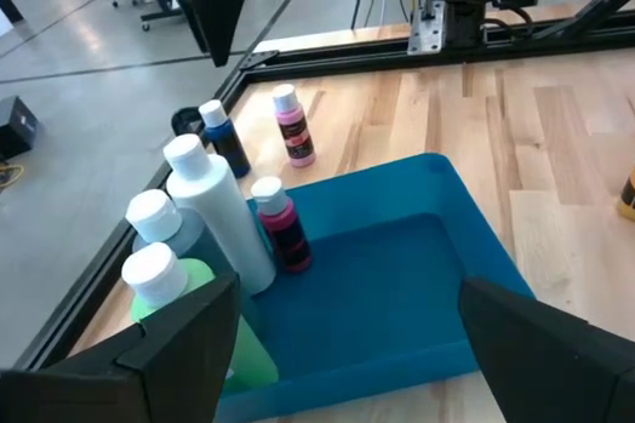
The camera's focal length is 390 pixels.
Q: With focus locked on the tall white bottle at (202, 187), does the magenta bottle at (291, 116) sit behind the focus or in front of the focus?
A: behind the focus
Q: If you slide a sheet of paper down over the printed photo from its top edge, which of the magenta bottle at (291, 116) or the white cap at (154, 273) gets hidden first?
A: the magenta bottle
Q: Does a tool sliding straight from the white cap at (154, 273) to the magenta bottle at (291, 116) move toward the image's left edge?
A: no
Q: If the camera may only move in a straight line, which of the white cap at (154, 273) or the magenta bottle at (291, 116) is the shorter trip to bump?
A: the white cap
